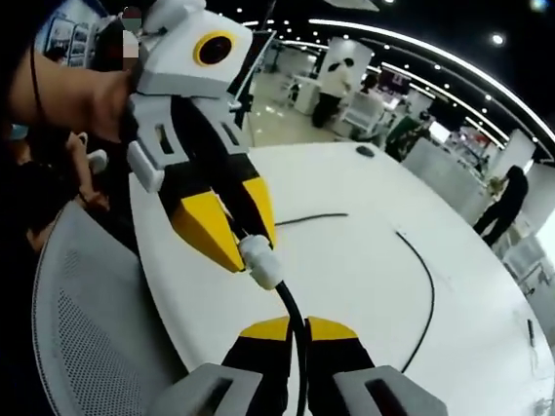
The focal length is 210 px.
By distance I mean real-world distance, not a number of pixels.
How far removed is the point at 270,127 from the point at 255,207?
3.171 metres

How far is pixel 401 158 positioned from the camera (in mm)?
2171

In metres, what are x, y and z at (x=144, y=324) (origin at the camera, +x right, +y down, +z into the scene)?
(-0.195, 0.164, 0.216)

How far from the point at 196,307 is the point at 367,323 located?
282 mm

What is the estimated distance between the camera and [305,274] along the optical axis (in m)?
0.352

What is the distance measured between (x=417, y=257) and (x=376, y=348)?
308 mm

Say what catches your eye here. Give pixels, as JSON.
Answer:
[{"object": "cable", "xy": [288, 302]}]

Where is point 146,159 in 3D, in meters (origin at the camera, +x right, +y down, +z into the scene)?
(-0.066, -0.025, 0.087)

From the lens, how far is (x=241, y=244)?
0.111 m

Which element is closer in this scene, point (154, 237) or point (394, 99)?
point (154, 237)

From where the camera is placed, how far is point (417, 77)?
12.741 feet

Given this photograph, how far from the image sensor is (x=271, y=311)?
286mm

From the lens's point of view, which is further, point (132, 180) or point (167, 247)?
point (132, 180)

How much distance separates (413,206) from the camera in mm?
666

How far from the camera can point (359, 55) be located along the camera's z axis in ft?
13.466

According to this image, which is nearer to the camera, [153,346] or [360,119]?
[153,346]

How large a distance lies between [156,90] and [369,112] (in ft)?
10.067

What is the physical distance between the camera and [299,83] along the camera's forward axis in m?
3.721
